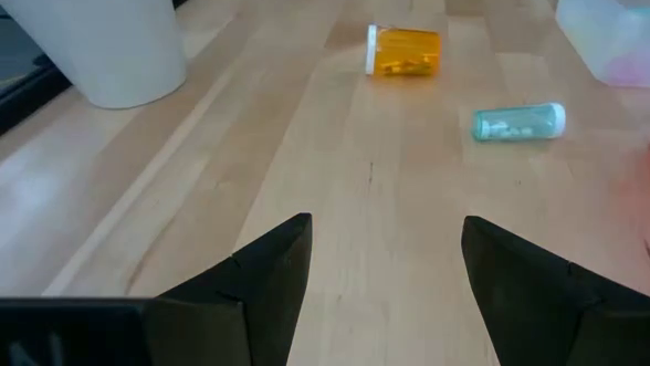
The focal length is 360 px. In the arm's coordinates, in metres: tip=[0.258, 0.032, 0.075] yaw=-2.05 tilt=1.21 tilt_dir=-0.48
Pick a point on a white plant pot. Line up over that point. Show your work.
White plant pot: at (105, 34)
Going straight down, the gripper lands at: (382, 353)
Error right in the picture ~ -0.208 m
Error up in the picture ~ 0.210 m
Picture right, in the arm's axes = (cos(yaw), sin(yaw)) = (cos(-2.05), sin(-2.05)) = (-0.461, -0.887)
Picture up, in the arm's axes = (-sin(yaw), cos(yaw)) = (0.887, -0.461)
Move = error right * picture right + error up * picture up = -0.208 * (-0.461, -0.887) + 0.210 * (0.887, -0.461) = (0.282, 0.088) m
Target = tip + move = (0.258, 0.032) + (0.282, 0.088) = (0.540, 0.120) m
Distance to move = sqrt(0.282**2 + 0.088**2) = 0.295 m
Already lined up (within 0.02 m)? 0.295 >= 0.02, so no
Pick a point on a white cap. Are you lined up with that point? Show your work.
White cap: at (371, 51)
Going straight down, the gripper lands at: (382, 353)
Error right in the picture ~ 0.003 m
Error up in the picture ~ 0.262 m
Picture right, in the arm's axes = (cos(yaw), sin(yaw)) = (cos(-2.05), sin(-2.05)) = (-0.461, -0.887)
Picture up, in the arm's axes = (-sin(yaw), cos(yaw)) = (0.887, -0.461)
Move = error right * picture right + error up * picture up = 0.003 * (-0.461, -0.887) + 0.262 * (0.887, -0.461) = (0.231, -0.123) m
Target = tip + move = (0.258, 0.032) + (0.231, -0.123) = (0.489, -0.091) m
Distance to move = sqrt(0.231**2 + (-0.123)**2) = 0.262 m
Lined up (within 0.02 m)? 0.262 >= 0.02, so no
